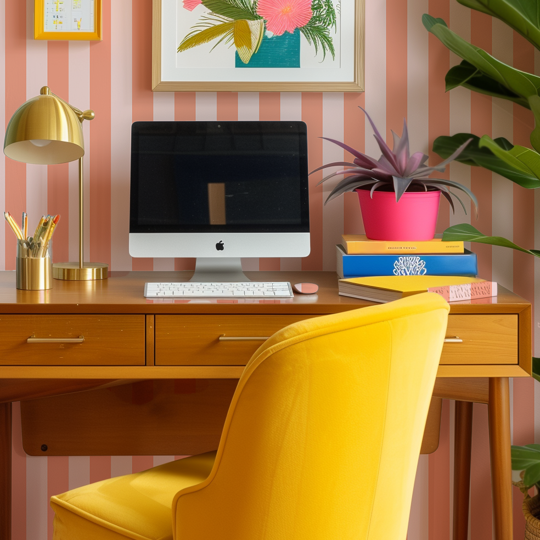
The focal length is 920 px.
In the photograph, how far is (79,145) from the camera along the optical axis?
2.04 meters

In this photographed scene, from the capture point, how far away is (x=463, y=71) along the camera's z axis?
2100mm

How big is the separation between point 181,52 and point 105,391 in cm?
84

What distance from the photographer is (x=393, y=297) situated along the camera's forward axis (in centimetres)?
183

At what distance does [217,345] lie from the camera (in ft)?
6.03

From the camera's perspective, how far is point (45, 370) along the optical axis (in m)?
1.84

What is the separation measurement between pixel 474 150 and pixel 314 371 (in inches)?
39.8

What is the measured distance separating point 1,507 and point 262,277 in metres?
0.83

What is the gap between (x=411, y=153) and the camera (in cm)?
223

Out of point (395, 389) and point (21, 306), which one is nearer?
point (395, 389)

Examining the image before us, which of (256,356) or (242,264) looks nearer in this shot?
(256,356)

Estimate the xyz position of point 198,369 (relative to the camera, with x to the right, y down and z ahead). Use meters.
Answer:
(-0.14, 0.20, 1.84)

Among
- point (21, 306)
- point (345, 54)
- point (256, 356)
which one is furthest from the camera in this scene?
point (345, 54)

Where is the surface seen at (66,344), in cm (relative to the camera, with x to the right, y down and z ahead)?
(-40, 15, 184)

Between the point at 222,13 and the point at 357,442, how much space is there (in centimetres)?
124

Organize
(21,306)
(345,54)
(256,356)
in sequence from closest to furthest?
(256,356) → (21,306) → (345,54)

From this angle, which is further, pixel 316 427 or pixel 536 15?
pixel 536 15

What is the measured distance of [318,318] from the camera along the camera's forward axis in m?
1.30

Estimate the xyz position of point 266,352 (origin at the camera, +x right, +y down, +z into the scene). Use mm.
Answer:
(-4, 114, 1291)

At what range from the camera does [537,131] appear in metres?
1.88

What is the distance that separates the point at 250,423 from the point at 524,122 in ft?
4.18

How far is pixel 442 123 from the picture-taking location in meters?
2.25

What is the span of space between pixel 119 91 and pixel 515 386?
4.01ft
